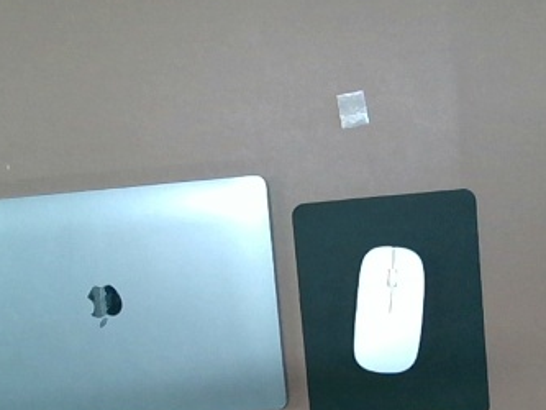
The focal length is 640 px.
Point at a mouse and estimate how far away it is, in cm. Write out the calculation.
Location: (387, 310)
Edge pixels: (383, 373), (395, 247)
Span in the image = √((395 − 383)² + (373 − 247)²) = 127 px
Physical span ≈ 11.2 cm
Distance from the camera = focal length × physical span / span in the image = 640 × 11.2 / 127 = 56.4 cm
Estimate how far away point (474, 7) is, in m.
0.547
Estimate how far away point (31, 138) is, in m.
0.568
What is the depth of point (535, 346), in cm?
57.1
